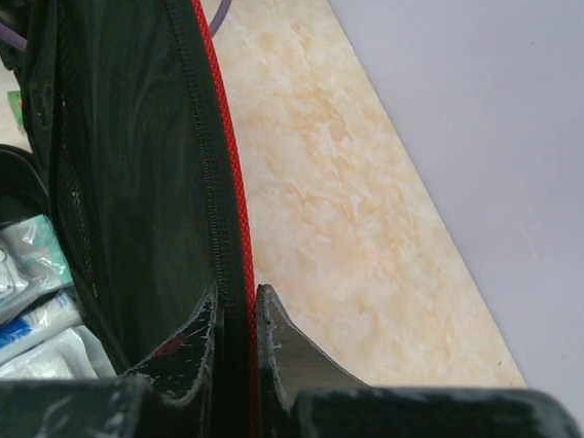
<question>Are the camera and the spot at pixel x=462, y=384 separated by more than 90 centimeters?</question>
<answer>no</answer>
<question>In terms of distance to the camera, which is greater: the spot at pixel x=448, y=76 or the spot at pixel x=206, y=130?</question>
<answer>the spot at pixel x=448, y=76</answer>
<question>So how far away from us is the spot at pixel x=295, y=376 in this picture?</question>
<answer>7.6 centimeters</answer>
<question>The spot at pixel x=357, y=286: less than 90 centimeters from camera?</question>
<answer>yes</answer>
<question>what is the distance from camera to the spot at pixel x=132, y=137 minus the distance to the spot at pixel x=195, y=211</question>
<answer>2.9 centimeters</answer>
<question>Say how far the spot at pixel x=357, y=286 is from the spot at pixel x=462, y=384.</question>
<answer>16.3 centimeters</answer>
